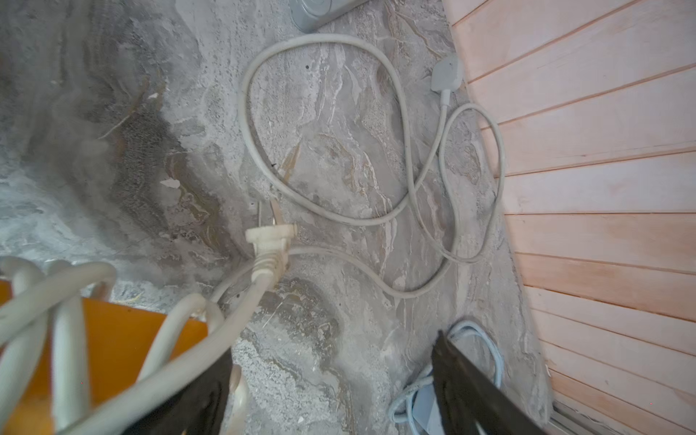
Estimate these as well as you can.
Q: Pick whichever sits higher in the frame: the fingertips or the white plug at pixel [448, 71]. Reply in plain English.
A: The white plug at pixel [448, 71] is higher in the frame.
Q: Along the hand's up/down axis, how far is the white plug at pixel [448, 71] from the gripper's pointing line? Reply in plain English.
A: In the end effector frame, the vertical misalignment between the approach axis and the white plug at pixel [448, 71] is 10.1 cm up.
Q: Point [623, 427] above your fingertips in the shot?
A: No.
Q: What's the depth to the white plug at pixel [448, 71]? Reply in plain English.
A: In this image, the depth of the white plug at pixel [448, 71] is roughly 28.9 cm.
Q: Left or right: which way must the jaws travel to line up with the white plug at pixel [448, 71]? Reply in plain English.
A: Relative to my fingers, the white plug at pixel [448, 71] is on my right.
